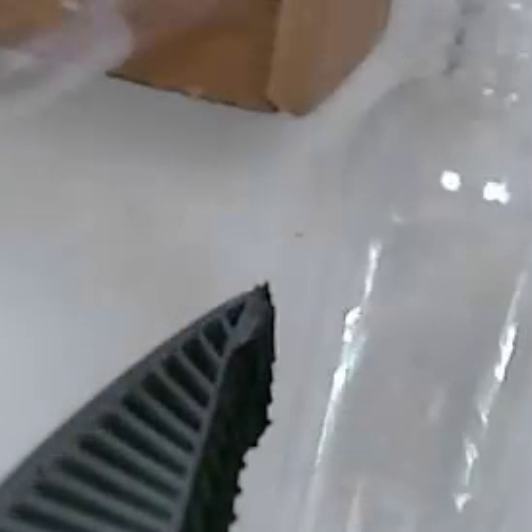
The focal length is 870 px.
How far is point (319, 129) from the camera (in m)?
0.197
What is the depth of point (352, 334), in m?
0.192
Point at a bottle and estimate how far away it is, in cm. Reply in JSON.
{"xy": [426, 336], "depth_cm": 18.4}
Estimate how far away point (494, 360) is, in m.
0.181
